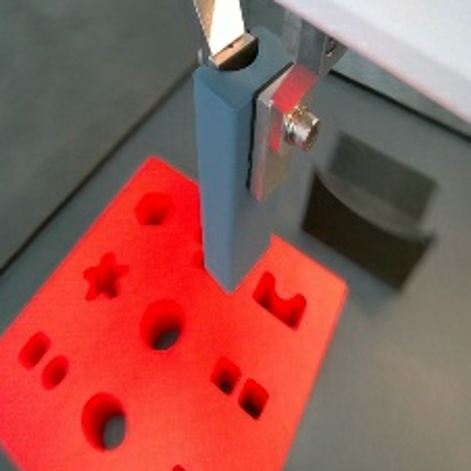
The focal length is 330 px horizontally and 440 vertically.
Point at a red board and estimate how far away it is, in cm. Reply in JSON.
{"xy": [219, 405], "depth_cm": 24.4}
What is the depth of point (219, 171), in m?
0.137
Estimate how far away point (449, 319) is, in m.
0.327
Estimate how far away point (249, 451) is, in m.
0.230
